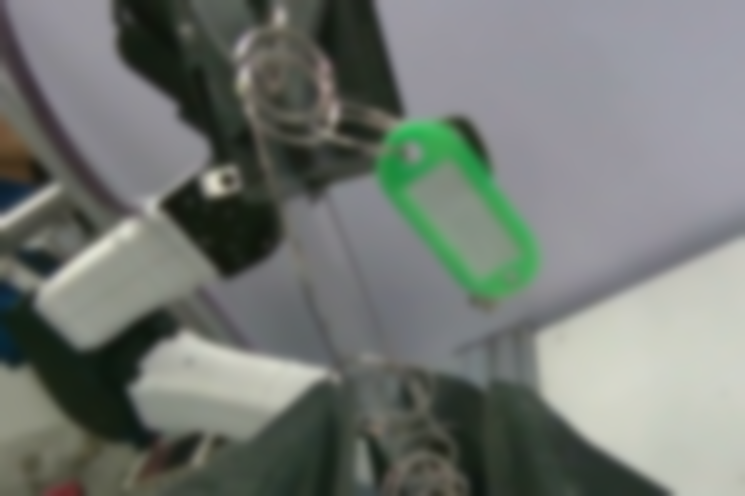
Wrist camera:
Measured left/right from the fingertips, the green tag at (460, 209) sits 9mm to the right.
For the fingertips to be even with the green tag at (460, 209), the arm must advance 44mm.
